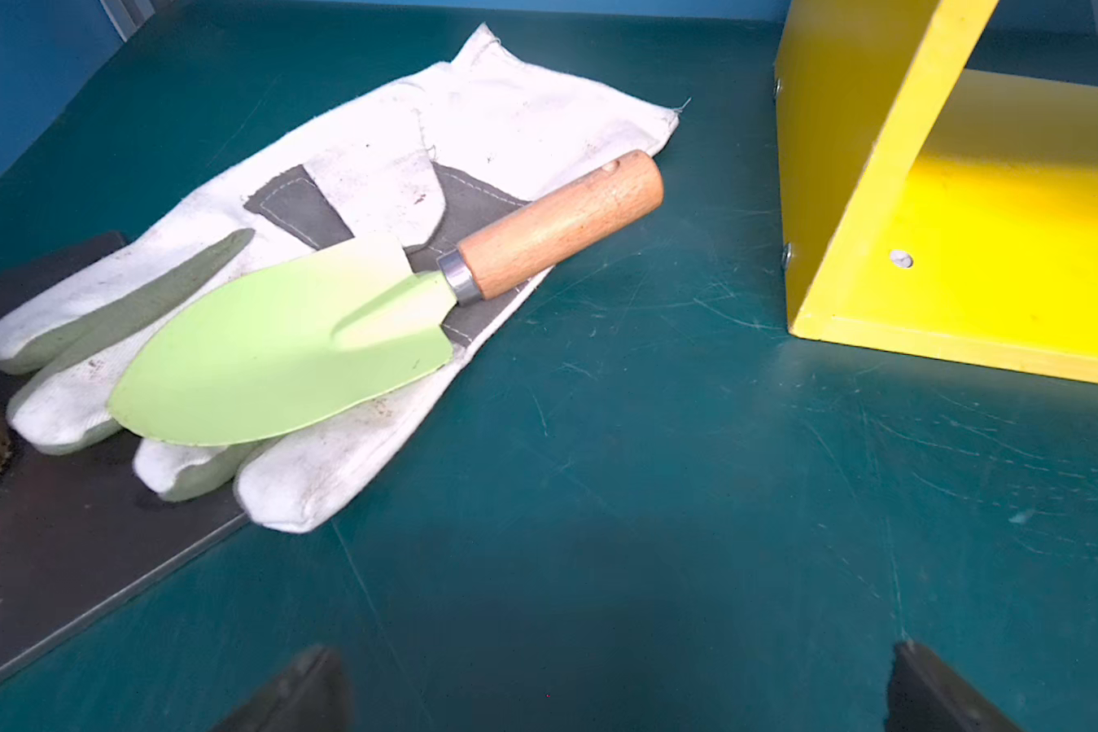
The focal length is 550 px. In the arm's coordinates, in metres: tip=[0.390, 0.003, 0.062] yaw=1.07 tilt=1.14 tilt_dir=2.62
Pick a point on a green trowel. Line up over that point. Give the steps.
Green trowel: pixel (316, 333)
Where the gripper would land: (607, 706)
Gap right in the picture ≈ -0.100 m
Gap up in the picture ≈ 0.097 m
Picture right, in the arm's axes = (cos(yaw), sin(yaw)) = (cos(1.07), sin(1.07)) = (0.480, 0.877)
Picture up, in the arm's axes = (-sin(yaw), cos(yaw)) = (-0.877, 0.480)
Move = gap right × picture right + gap up × picture up = -0.100 × (0.480, 0.877) + 0.097 × (-0.877, 0.480) = (-0.133, -0.041) m
Target = tip + move = (0.390, 0.003) + (-0.133, -0.041) = (0.257, -0.038) m
Length of the move = √((-0.133)² + (-0.041)²) = 0.139 m
Lined up before moving (within 0.02 m)? 0.139 ≥ 0.02, so no
